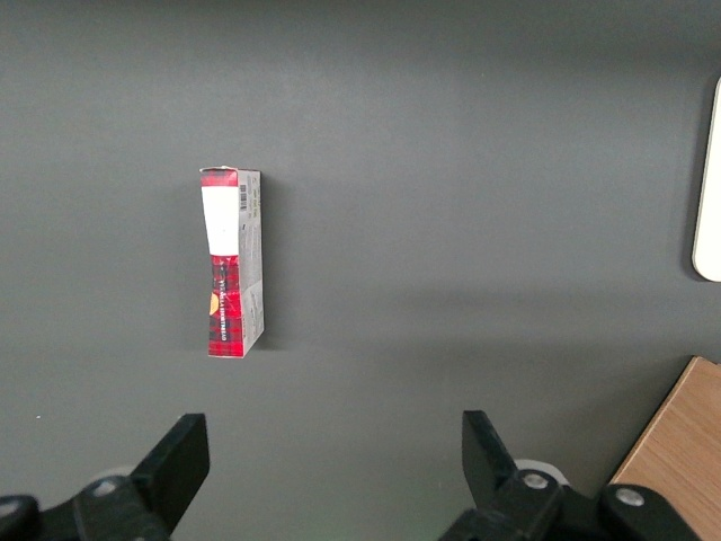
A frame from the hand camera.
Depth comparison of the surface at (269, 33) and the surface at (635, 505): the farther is the surface at (269, 33).
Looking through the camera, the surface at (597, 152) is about 21 inches away.
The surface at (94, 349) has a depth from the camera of 23 inches.
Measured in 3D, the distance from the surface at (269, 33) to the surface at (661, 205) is 20 inches.
